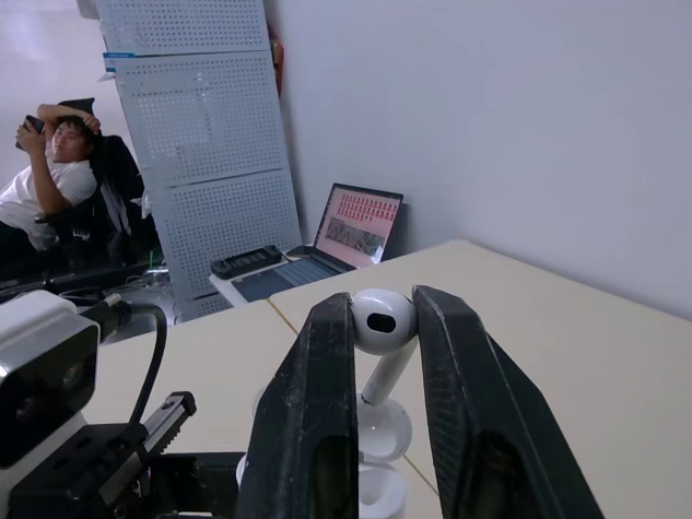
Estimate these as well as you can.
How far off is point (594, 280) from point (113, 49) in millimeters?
1226 mm
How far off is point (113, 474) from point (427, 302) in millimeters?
145 mm
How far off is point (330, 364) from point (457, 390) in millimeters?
20 mm
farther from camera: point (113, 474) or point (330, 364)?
point (113, 474)
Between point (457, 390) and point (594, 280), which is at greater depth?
point (594, 280)
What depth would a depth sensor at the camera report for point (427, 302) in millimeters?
90 mm
